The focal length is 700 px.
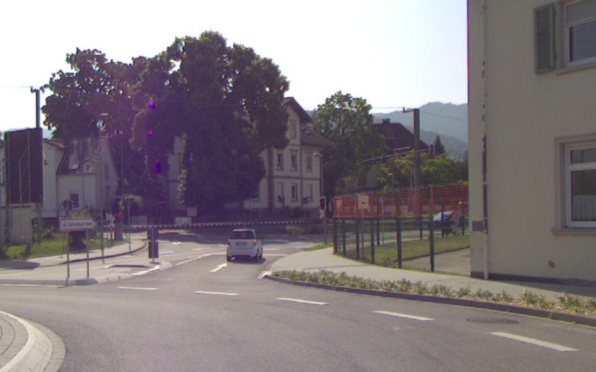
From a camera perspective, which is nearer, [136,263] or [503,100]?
[503,100]

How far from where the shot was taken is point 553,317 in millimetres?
11815

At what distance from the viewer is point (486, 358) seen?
8166mm

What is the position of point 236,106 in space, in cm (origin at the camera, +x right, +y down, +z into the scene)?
(-624, -757, 6973)

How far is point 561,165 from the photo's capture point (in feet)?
66.1

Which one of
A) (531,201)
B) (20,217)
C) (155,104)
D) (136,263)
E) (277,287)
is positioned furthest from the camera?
(155,104)

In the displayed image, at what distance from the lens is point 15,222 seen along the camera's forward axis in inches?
1593

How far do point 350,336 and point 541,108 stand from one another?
1293cm

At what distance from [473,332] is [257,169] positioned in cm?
5884

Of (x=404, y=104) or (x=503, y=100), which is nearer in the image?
(x=503, y=100)

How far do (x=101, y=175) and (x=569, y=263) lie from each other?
6184 centimetres

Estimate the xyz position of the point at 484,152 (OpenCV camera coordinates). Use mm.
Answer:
(5272, -919, 21850)

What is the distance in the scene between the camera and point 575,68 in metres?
19.6

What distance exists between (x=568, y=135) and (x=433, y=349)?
1283 cm

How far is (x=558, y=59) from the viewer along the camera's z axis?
66.1 ft

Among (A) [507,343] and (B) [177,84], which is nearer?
(A) [507,343]

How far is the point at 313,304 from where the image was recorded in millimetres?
13009

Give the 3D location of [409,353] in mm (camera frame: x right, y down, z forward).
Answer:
(1246, 1866, 8362)

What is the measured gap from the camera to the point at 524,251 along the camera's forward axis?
20.8 meters

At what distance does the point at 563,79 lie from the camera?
1989 cm

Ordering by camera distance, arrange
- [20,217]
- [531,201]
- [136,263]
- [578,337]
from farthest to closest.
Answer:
[20,217]
[136,263]
[531,201]
[578,337]

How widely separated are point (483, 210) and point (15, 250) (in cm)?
2407

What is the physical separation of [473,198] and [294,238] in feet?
76.0
